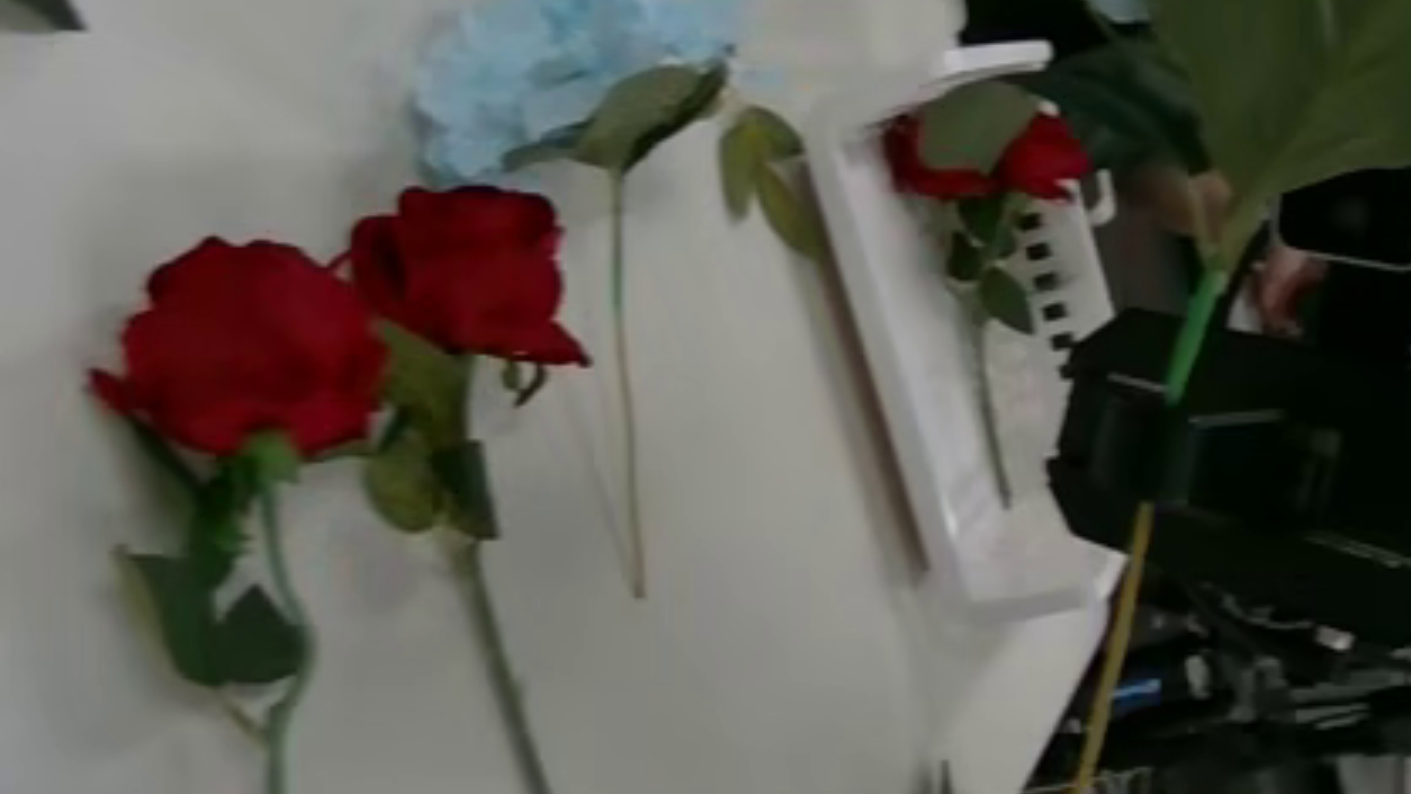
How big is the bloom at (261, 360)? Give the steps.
Real size ≈ 7.0 cm
Opposite edges: (150, 298), (368, 420)
Size in pixels = √((368 - 150)² + (420 - 298)²) = 250 px
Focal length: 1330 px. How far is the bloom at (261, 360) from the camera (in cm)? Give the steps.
Distance = focal length · real size / size in pixels = 1330 · 7.0 / 250 = 37.2 cm
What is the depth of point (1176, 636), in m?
1.472
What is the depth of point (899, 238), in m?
0.969
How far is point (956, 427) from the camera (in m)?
0.994
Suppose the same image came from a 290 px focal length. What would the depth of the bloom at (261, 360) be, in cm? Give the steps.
Distance = focal length · real size / size in pixels = 290 · 7.0 / 250 = 8.1 cm
